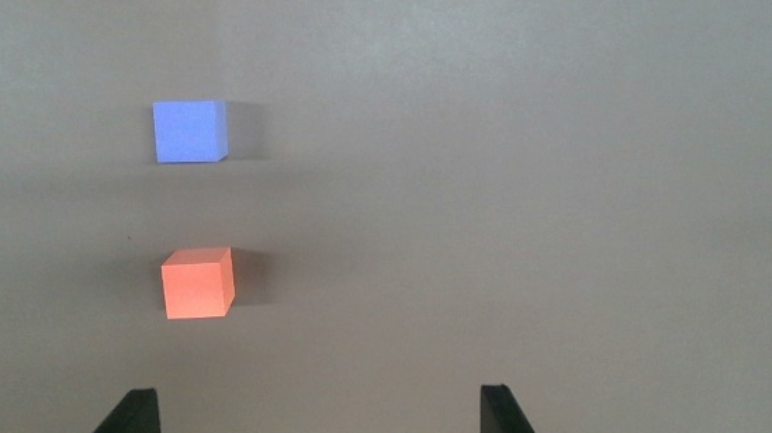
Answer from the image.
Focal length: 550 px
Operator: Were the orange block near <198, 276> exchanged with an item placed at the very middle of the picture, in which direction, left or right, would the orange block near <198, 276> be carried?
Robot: right
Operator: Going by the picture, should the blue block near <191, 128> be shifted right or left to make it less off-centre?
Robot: right
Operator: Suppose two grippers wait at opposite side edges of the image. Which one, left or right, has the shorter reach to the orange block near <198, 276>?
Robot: left
